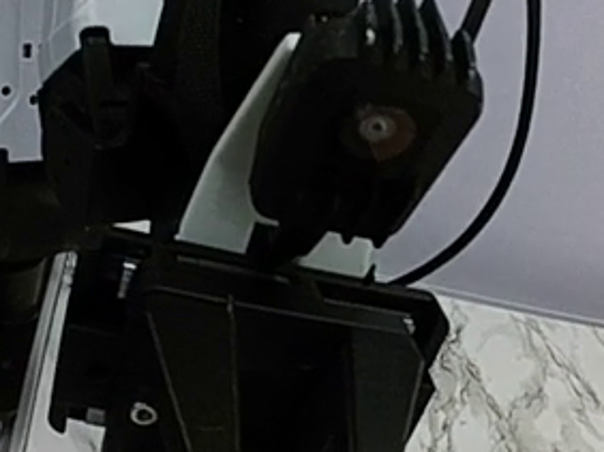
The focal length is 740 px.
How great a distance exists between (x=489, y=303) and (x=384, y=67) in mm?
784

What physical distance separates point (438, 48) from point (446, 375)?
22.27 inches

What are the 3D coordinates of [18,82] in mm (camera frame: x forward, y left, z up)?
(403, 166, 81)

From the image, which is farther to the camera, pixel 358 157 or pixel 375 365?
pixel 375 365

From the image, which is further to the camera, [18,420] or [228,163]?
[18,420]

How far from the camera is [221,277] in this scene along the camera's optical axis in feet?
0.58

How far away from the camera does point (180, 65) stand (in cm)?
23.6

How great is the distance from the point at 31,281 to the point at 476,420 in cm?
38.9

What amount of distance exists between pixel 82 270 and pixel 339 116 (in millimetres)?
80

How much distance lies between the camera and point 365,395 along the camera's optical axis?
0.16 metres

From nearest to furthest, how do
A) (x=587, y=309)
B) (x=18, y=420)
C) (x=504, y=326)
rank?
(x=18, y=420) → (x=504, y=326) → (x=587, y=309)

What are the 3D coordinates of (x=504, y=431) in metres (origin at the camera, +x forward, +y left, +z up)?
(0.628, -0.178, -0.186)

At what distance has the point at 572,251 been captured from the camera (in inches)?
33.26

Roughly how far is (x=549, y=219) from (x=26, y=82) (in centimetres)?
60.4

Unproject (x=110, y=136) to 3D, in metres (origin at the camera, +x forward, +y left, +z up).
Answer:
(0.282, 0.075, 0.034)

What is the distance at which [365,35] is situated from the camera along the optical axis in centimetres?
12.6

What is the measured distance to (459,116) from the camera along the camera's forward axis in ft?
0.45

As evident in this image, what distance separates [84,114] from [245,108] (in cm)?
15.3

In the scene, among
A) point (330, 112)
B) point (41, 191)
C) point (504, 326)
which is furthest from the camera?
point (504, 326)

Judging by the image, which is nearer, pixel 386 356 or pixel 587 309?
pixel 386 356

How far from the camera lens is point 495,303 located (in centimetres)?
87.8

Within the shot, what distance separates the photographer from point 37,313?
51.8 cm

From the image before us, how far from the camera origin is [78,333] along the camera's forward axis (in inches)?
6.99
